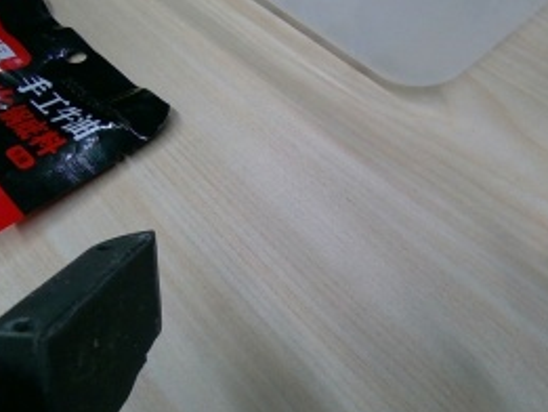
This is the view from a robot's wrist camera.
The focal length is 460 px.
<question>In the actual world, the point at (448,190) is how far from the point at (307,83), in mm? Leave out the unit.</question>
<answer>68</answer>
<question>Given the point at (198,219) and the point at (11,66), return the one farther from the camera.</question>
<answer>point at (11,66)</answer>
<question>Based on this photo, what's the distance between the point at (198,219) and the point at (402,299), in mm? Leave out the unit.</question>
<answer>67</answer>
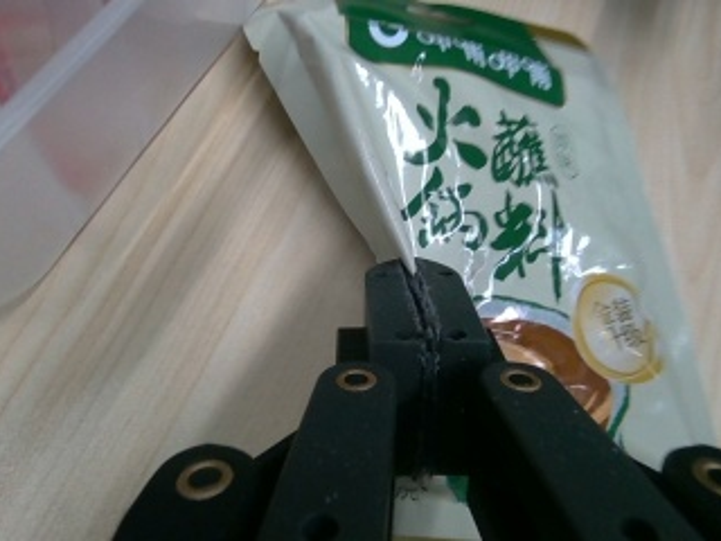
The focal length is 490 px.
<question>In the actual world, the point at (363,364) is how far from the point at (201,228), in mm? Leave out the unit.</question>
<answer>70</answer>
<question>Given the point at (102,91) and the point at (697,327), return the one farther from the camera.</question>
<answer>point at (697,327)</answer>
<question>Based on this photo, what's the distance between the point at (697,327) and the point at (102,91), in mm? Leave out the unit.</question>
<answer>169</answer>
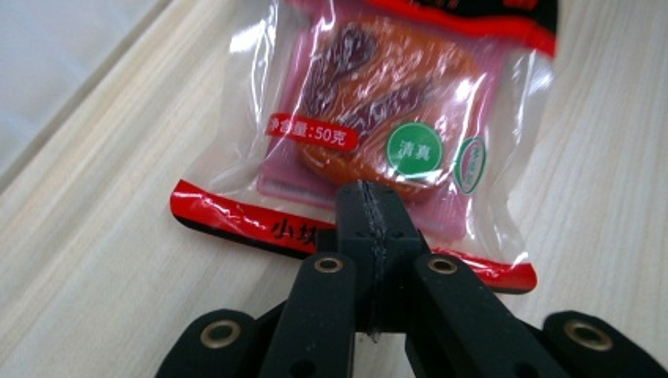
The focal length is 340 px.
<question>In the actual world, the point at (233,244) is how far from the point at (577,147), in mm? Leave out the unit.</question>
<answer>135</answer>
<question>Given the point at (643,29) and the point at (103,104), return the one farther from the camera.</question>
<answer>point at (643,29)</answer>
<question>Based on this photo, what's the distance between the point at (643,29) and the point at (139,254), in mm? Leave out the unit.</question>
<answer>232</answer>
